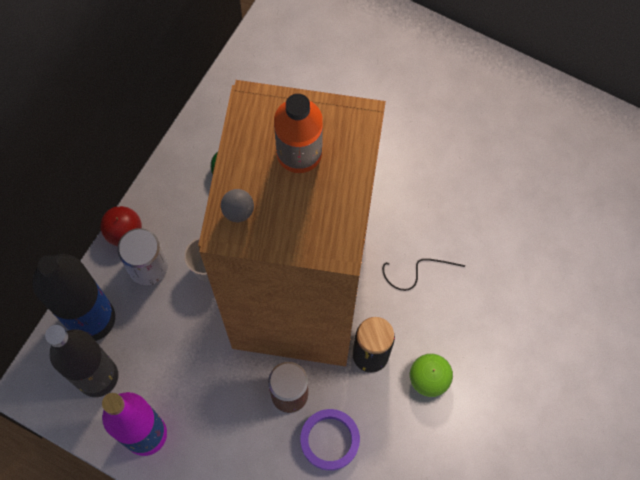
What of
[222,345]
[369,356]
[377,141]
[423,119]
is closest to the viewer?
[377,141]

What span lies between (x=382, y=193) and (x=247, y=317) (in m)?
0.46

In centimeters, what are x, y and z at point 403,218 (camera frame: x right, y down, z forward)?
(15.8, -4.1, 184.9)

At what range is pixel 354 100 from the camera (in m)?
1.33

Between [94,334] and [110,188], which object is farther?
[110,188]

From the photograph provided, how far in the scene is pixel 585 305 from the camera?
70.63 inches

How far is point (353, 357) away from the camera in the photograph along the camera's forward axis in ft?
5.70

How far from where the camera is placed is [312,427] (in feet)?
5.62

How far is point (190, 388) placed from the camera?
1.74 metres

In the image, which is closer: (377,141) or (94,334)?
(377,141)

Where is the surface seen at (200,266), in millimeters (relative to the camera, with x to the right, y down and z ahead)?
(-221, 49, 1810)

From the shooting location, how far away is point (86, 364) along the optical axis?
61.11 inches

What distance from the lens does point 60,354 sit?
59.72 inches

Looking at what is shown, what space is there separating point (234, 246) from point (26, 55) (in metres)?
0.62

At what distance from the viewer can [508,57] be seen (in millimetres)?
1968

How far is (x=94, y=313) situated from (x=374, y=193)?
0.57 m

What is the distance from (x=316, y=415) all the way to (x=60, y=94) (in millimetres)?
750
